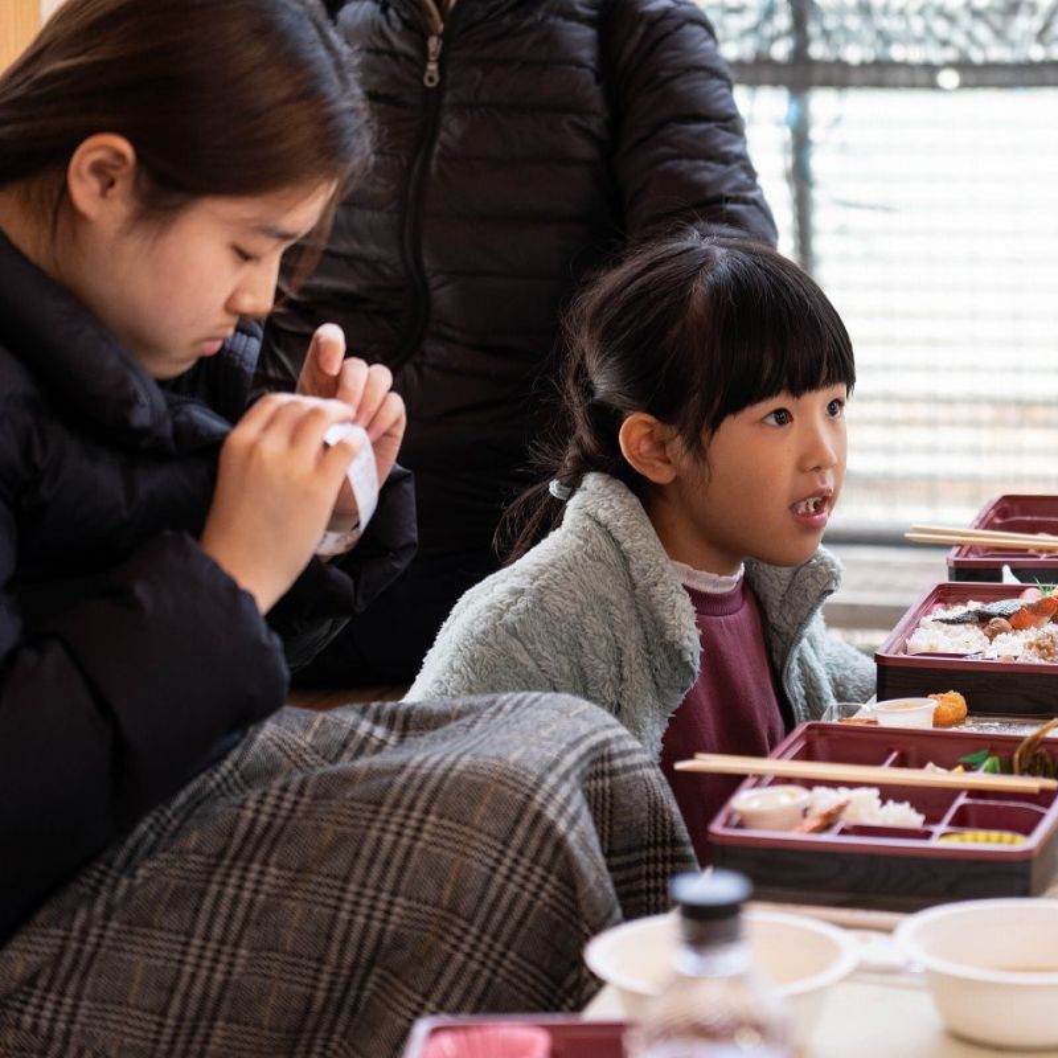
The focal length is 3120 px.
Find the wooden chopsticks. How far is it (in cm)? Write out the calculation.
Position in the image: (864, 773)
Edges: (676, 763), (1057, 786)
Size in pixels = √((1057 − 676)² + (786 − 763)²) = 382 px
Actual size ≈ 20.7 cm
Depth = focal length × actual size / size in pixels = 3120 × 20.7 / 382 = 169.1 cm
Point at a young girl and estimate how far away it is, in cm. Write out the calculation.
Position in the image: (683, 516)
Edges: (697, 849), (739, 245)
Size in pixels = √((739 − 697)² + (849 − 245)²) = 605 px
Actual size ≈ 42.8 cm
Depth = focal length × actual size / size in pixels = 3120 × 42.8 / 605 = 220.7 cm
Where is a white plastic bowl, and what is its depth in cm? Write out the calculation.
Position in the image: (771, 951)
Edges: (585, 956), (857, 960)
Size in pixels = √((857 − 585)² + (960 − 956)²) = 272 px
Actual size ≈ 13.0 cm
Depth = focal length × actual size / size in pixels = 3120 × 13.0 / 272 = 149.1 cm
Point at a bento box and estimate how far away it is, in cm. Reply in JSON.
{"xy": [927, 851], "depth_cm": 159.6}
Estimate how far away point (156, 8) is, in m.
1.754
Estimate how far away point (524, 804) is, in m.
1.641
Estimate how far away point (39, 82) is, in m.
1.762
